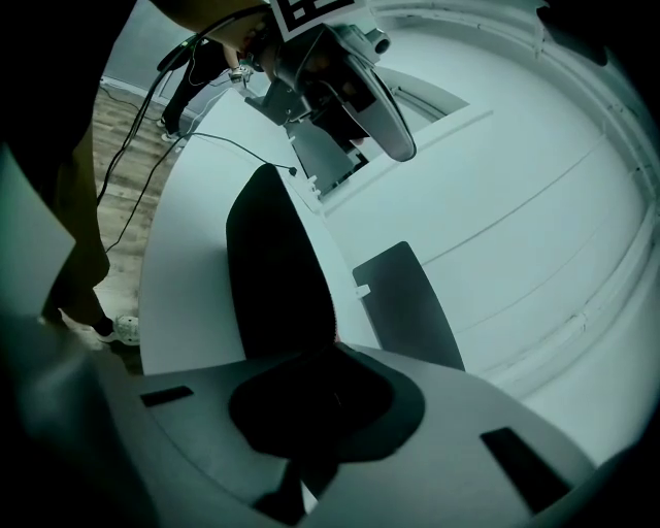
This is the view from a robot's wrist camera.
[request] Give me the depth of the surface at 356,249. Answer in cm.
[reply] 73.2 centimeters
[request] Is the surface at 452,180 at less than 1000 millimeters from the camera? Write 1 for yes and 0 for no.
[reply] 1
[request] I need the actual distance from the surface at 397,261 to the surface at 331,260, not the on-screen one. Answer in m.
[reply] 0.231 meters
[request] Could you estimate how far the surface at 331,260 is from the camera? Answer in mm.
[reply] 557 millimeters
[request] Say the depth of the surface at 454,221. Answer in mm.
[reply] 517 millimeters
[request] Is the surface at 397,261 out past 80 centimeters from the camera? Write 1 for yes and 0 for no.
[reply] 0
